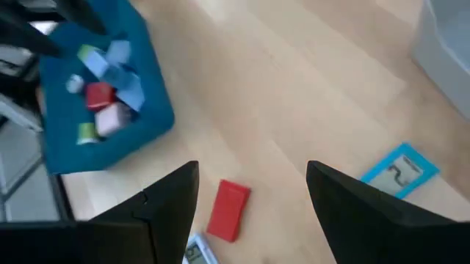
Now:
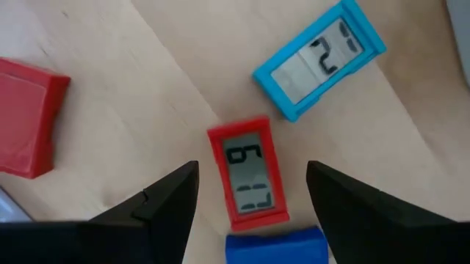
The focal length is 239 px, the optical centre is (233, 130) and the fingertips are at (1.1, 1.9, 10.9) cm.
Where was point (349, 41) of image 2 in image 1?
[412, 166]
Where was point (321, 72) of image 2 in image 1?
[397, 184]
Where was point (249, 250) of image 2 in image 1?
out of view
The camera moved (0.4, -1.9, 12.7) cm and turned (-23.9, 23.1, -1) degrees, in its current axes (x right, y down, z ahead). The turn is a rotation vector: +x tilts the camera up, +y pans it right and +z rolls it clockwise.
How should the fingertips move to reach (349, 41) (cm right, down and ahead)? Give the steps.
Match in image 1: (412, 166)
Lens distortion: small
With the camera's turn undone = (412, 166) rotated by (23.9, -23.1, 1) degrees = (293, 68)
Shift in x = 293 - 349 = -56 px
Pixels from centre = 293 - 233 = 60 px
Depth = (focal length * move right - pixels from centre * move ahead) / shift = (239 * 0.4 - 60 * 12.7) / (-56) = (95.6 - 762) / (-56) = -666.4 / (-56) = 11.9 cm
Right of the camera = (x - centre x) * depth / focal length = (349 - 233) * 11.9 / 239 = 5.8 cm
Down from the camera = (y - centre y) * depth / focal length = (41 - 130) * 11.9 / 239 = -4.4 cm
From the fingertips = (right, down, depth) - fingertips = (5.8, -4.4, 11.9) - (1.1, 1.9, 10.9) = (4.7, -6.3, 1.0) cm
If I closed now, would that point be between the fingertips? no
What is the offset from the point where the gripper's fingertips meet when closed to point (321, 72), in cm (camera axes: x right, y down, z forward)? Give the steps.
Match in image 1: (397, 184)
Lens distortion: small
With the camera's turn undone = (397, 184) rotated by (23.9, -23.1, 1) degrees = (280, 83)
Shift in x = 280 - 321 = -41 px
Pixels from centre = 280 - 233 = 47 px
Depth = (focal length * move right - pixels from centre * move ahead) / shift = (239 * 0.4 - 47 * 12.7) / (-41) = (95.6 - 596.9) / (-41) = -501.3 / (-41) = 12.2 cm
Right of the camera = (x - centre x) * depth / focal length = (321 - 233) * 12.2 / 239 = 4.5 cm
Down from the camera = (y - centre y) * depth / focal length = (72 - 130) * 12.2 / 239 = -3.0 cm
From the fingertips = (right, down, depth) - fingertips = (4.5, -3.0, 12.2) - (1.1, 1.9, 10.9) = (3.4, -4.9, 1.3) cm
If I closed now, would that point be between the fingertips? no
